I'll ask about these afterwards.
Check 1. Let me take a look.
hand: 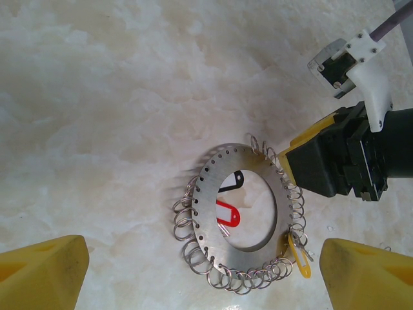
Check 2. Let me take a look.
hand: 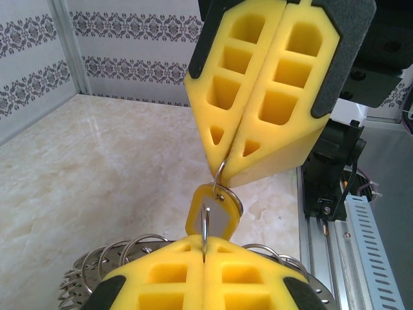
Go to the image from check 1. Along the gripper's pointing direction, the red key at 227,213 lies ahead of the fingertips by 6 inches.
